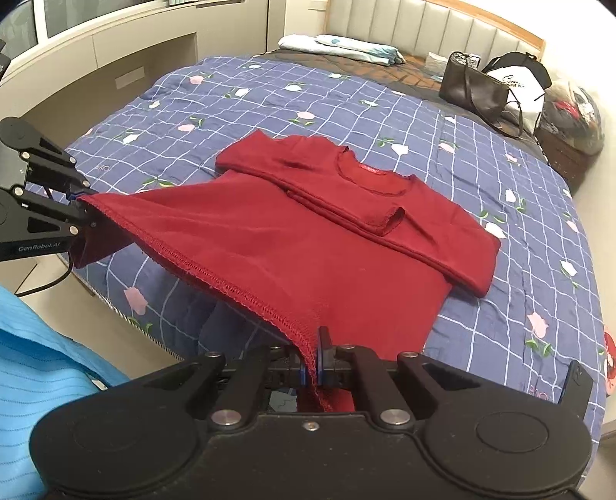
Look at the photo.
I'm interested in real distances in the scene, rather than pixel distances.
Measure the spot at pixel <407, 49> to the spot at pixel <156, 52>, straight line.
About 1656 mm apart.
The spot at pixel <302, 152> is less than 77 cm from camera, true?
yep
